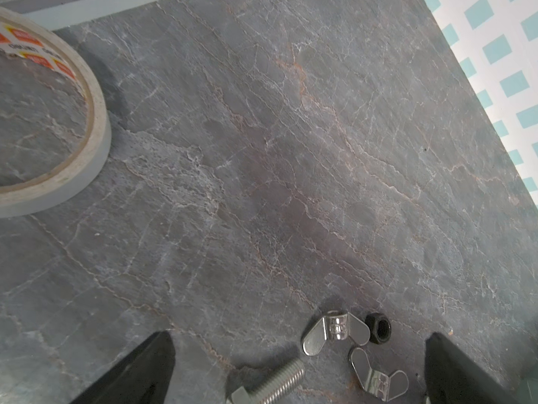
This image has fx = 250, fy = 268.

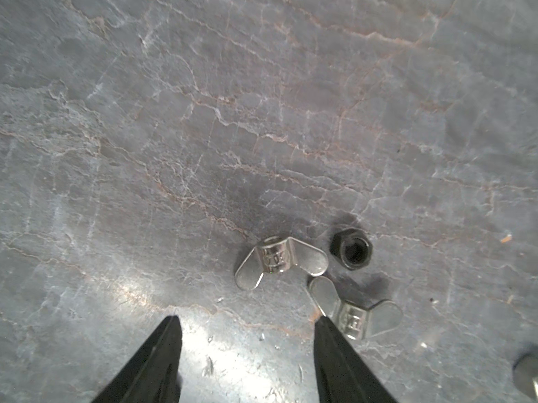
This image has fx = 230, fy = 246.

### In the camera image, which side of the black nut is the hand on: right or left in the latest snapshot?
left

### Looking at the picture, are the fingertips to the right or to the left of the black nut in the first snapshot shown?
left

